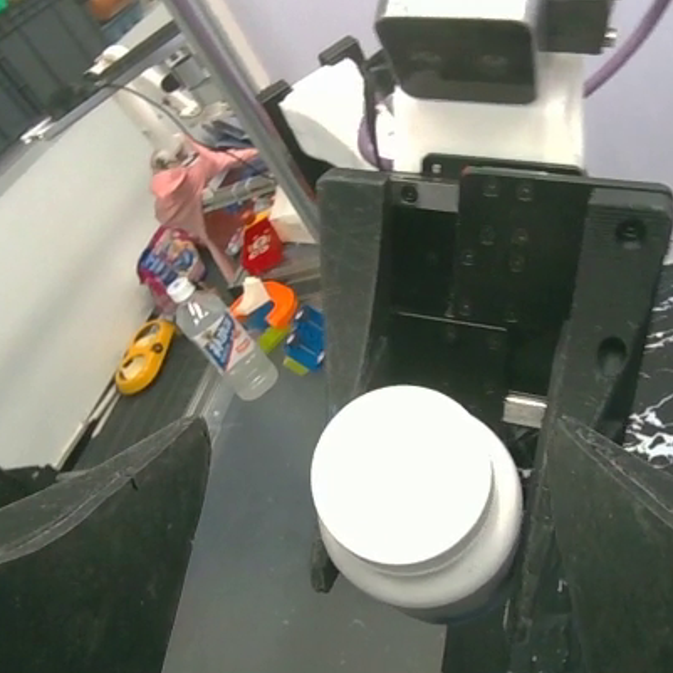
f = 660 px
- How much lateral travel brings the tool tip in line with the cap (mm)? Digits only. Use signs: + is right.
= 7
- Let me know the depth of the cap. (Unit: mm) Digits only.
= 138
